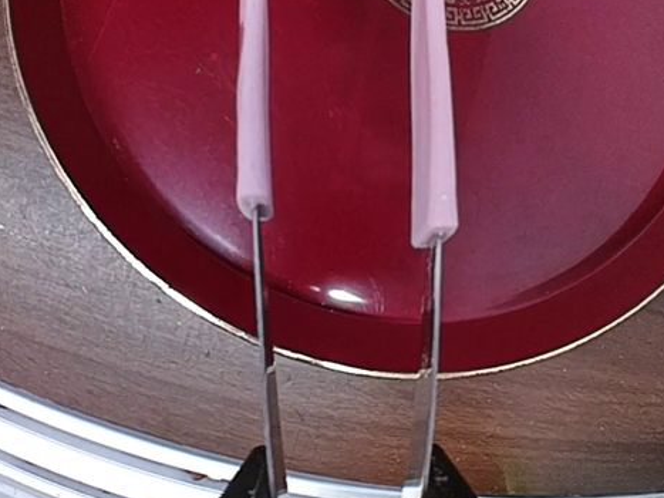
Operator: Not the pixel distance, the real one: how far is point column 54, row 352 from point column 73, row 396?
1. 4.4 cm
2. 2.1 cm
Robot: 2. 2.1 cm
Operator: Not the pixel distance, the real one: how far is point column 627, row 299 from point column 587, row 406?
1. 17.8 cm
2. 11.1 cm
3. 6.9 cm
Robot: 3. 6.9 cm
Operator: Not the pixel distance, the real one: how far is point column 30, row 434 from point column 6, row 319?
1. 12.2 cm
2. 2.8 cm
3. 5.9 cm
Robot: 3. 5.9 cm
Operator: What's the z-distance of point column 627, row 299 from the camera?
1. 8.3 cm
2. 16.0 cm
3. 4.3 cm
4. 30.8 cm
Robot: 2. 16.0 cm
